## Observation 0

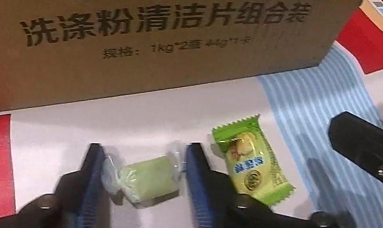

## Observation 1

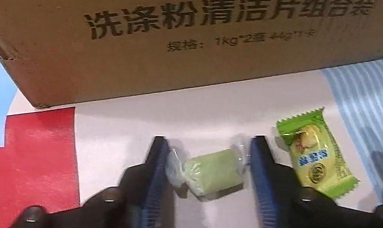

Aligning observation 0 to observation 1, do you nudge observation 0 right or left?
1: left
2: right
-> 2
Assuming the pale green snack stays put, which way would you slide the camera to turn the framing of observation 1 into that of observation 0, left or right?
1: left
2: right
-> 2
